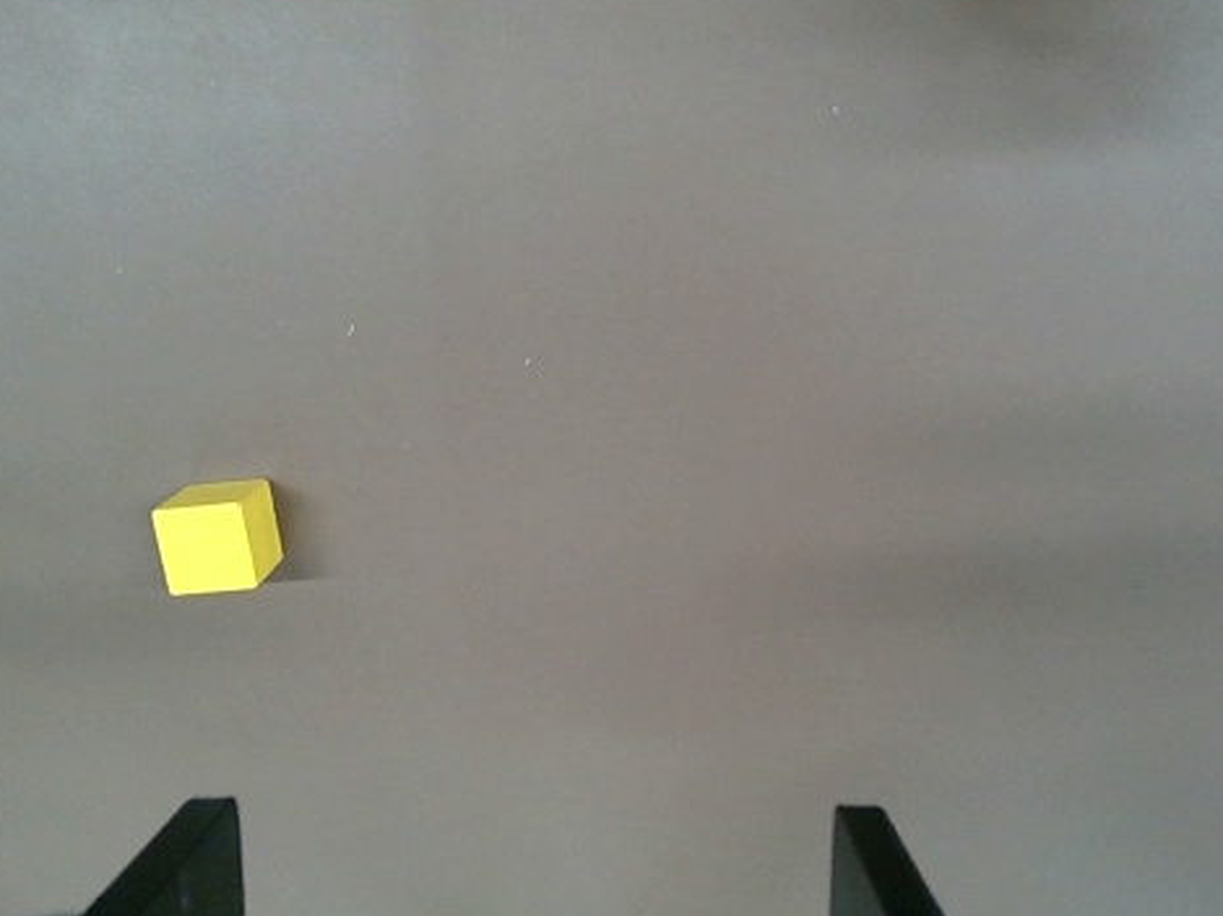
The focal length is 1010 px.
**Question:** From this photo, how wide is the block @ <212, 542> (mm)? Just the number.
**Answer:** 65

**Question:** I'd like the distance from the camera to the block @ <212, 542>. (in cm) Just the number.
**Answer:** 54.0

